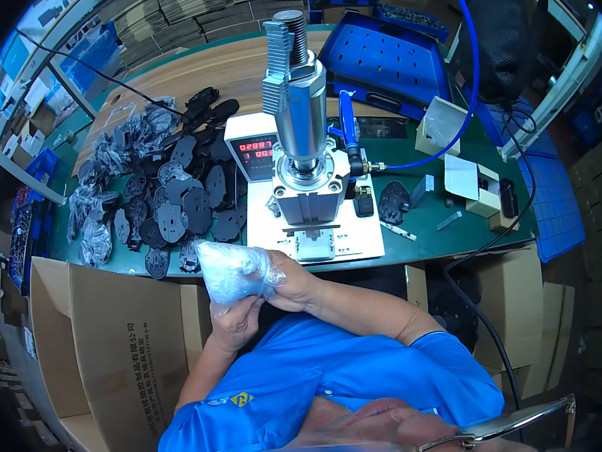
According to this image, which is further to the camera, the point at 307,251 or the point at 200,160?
the point at 200,160

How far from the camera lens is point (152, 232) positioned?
1.761 feet

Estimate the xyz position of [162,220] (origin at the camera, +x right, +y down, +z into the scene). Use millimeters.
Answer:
(-358, -12, 522)

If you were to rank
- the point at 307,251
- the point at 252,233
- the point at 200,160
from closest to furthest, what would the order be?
the point at 307,251 < the point at 252,233 < the point at 200,160

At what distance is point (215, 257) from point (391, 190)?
44.8cm

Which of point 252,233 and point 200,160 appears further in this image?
point 200,160

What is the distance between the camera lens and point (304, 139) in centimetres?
15.3

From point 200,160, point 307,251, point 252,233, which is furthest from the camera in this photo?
point 200,160

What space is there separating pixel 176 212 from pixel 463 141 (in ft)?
2.958

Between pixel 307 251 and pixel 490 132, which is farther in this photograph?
pixel 490 132

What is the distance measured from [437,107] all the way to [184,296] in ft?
3.032

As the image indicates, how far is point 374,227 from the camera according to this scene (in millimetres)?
500

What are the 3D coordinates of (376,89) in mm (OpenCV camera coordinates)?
(205, -380, 539)

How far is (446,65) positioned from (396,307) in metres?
0.869

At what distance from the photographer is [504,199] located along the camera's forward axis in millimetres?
454

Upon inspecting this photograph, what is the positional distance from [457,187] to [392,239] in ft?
0.717

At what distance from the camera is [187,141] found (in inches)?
22.56

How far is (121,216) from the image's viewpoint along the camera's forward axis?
0.577m

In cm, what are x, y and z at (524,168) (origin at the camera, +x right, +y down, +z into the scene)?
(88.6, -22.8, 57.2)

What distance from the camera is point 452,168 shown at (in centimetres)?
49.7

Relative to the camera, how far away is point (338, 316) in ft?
1.185

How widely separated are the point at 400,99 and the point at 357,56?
1.096 feet

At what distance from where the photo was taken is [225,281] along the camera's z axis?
0.950ft
